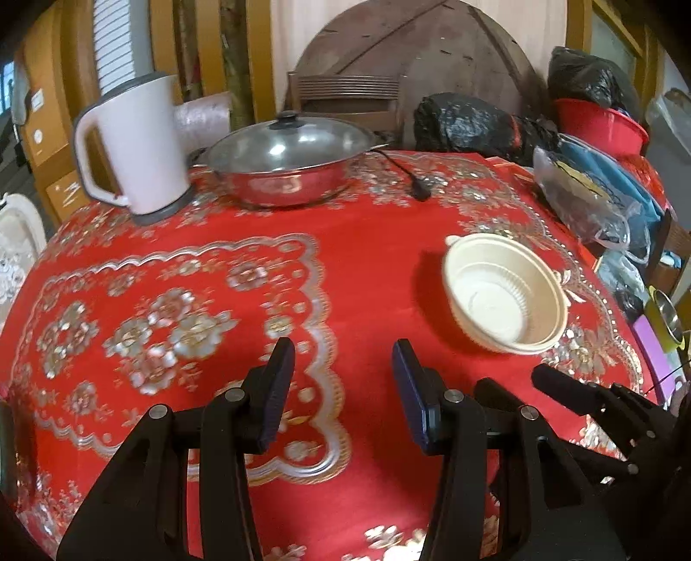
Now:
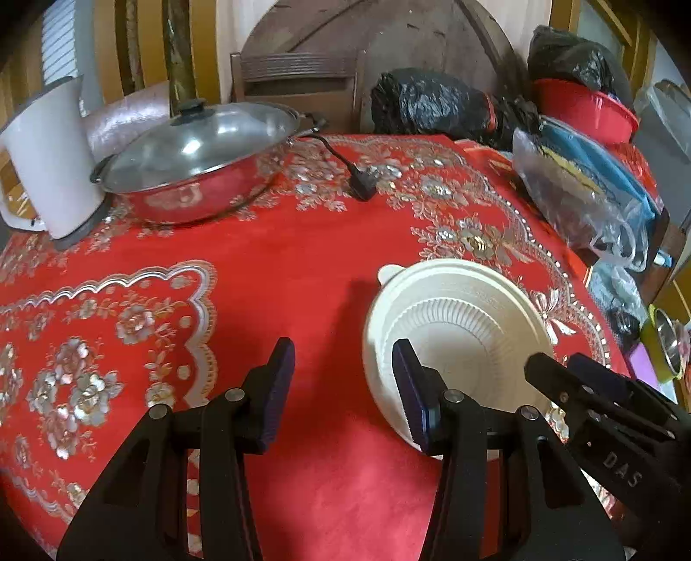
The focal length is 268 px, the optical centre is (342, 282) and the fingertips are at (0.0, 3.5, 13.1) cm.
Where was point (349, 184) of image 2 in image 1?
[411, 188]
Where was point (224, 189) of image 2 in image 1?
[319, 184]
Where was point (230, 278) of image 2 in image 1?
[332, 245]
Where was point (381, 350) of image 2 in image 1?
[452, 293]
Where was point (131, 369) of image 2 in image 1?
[246, 308]
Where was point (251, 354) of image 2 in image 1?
[357, 295]
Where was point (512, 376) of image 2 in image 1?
[539, 326]
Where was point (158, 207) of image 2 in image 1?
[262, 190]
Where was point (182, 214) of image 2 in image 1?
[282, 198]
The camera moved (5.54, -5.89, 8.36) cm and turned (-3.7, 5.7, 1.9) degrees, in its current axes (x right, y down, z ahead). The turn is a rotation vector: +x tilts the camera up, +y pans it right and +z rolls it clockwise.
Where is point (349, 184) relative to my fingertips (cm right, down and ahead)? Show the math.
In image 1: (411, 188)
Lens distortion: too large to triangulate
Depth ~ 30.4 cm
Right of the camera ~ 0.9 cm
Down from the camera ~ -11.8 cm
From the fingertips = (right, down, depth) - fingertips = (0.9, -11.8, 30.4) - (0.0, 3.5, 13.1) = (0.9, -15.3, 17.3) cm
Is that point where the fingertips would close? no
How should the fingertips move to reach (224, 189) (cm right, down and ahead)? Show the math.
In image 1: (319, 184)
Lens distortion: too large to triangulate
Depth ~ 23.6 cm
Right of the camera ~ -11.7 cm
Down from the camera ~ -9.3 cm
From the fingertips = (right, down, depth) - fingertips = (-11.7, -9.3, 23.6) - (0.0, 3.5, 13.1) = (-11.7, -12.8, 10.5) cm
Is that point where the fingertips would close? no
